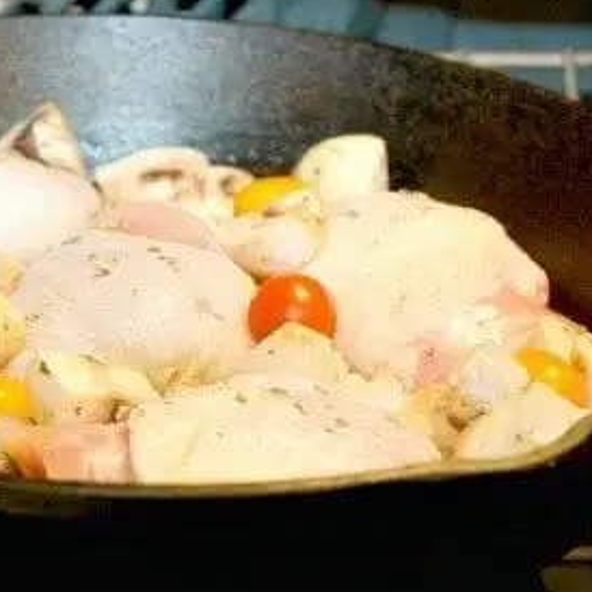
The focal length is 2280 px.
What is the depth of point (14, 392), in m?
0.525
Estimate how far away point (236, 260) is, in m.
0.591
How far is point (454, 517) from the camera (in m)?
0.432
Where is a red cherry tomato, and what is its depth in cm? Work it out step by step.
Pixel: (290, 305)
Edge pixels: (249, 310), (331, 303)
Size in the image = √((331 − 249)² + (310 − 303)²) = 82 px
Real size ≈ 2.0 cm
Distance from the camera = focal length × real size / size in the image = 2280 × 2.0 / 82 = 55.6 cm
